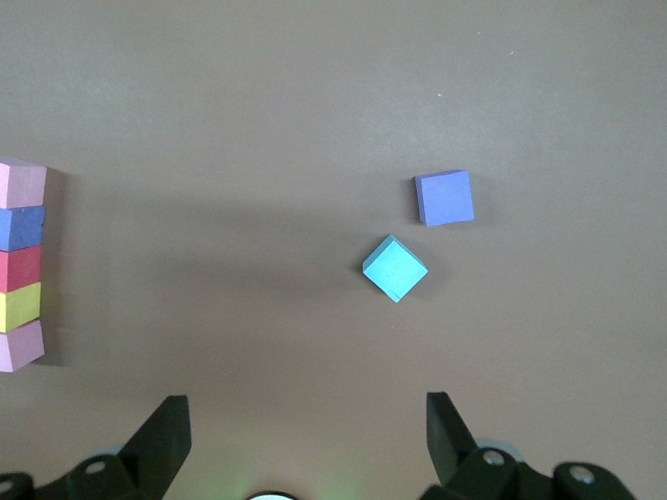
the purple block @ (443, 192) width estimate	6.4cm
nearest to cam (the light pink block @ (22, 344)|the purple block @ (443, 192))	the purple block
